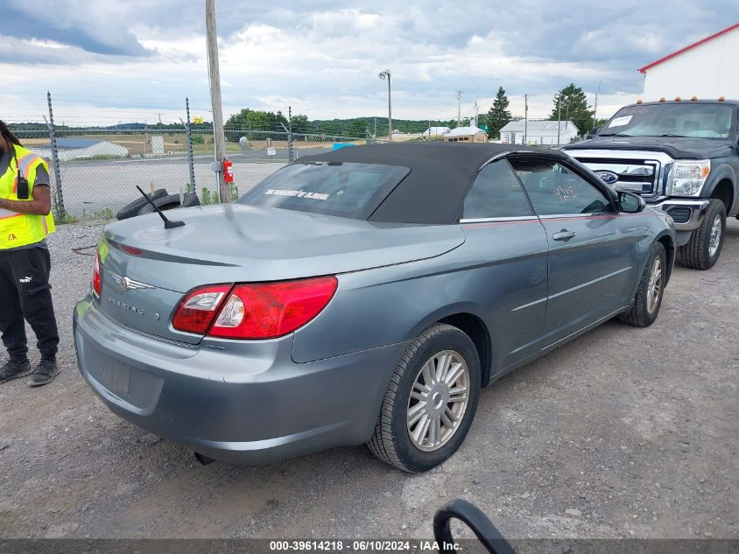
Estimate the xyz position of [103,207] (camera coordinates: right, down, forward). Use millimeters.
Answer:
(-5802, -1510, 12770)

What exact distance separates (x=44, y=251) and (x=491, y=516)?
132 inches

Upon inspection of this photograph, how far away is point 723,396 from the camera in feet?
12.3

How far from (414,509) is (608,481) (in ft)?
3.19

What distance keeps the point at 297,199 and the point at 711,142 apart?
6456 mm

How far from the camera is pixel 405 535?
2482mm

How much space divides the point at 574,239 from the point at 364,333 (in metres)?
1.96

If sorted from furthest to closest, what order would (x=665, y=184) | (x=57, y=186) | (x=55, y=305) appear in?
(x=57, y=186), (x=665, y=184), (x=55, y=305)

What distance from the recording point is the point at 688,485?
280 centimetres

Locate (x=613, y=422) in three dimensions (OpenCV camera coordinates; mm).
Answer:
(1430, 852, 3427)

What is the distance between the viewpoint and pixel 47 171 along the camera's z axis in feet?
13.1

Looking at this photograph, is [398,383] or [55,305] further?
[55,305]

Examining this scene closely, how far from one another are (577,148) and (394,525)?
6301 mm

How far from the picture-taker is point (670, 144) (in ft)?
23.3

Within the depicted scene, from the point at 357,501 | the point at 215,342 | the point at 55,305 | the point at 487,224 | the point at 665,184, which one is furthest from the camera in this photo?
the point at 665,184

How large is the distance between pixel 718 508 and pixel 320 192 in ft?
8.24

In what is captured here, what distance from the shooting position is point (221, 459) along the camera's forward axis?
2.33 m

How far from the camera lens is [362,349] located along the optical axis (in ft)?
7.97

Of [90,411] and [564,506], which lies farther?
[90,411]

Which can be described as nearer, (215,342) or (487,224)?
(215,342)

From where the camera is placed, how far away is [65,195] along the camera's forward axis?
16538 millimetres

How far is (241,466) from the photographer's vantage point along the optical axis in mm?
3010

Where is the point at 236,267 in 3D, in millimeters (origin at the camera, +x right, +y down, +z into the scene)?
(-513, -37, 2260)
